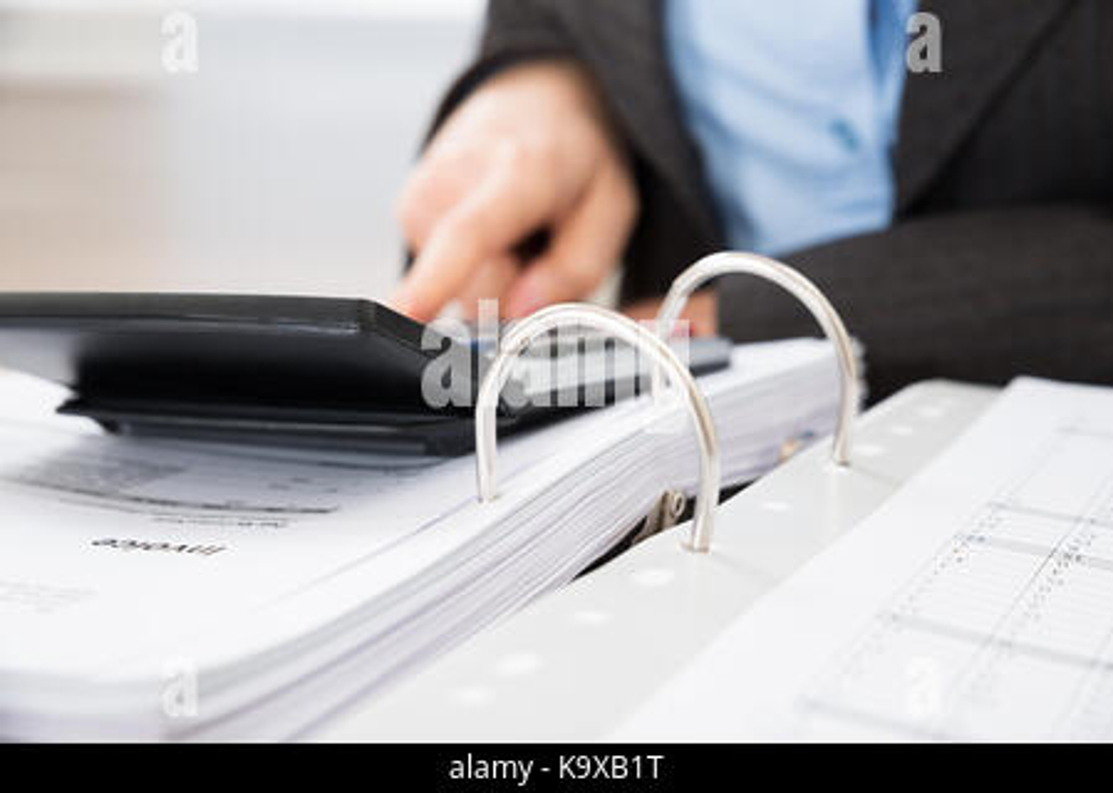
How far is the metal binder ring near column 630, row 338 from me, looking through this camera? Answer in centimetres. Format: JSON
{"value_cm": 41.9}
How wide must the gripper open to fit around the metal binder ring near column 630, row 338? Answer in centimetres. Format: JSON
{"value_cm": 5.5}
